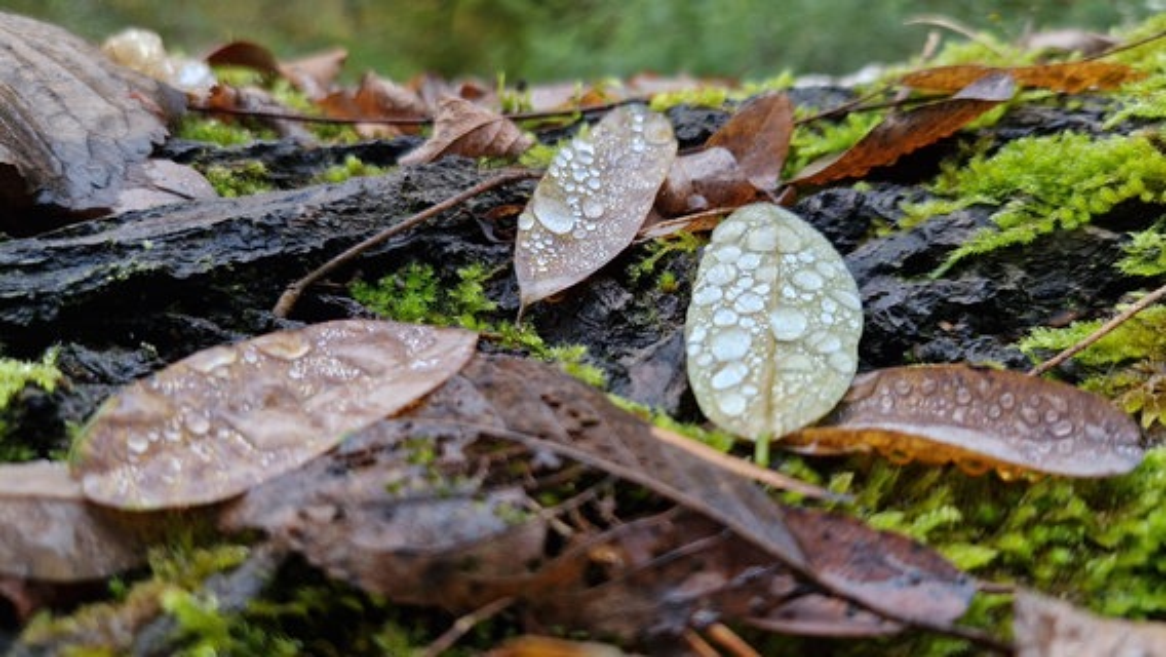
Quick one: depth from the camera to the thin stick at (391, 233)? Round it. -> It's 0.17 m away.
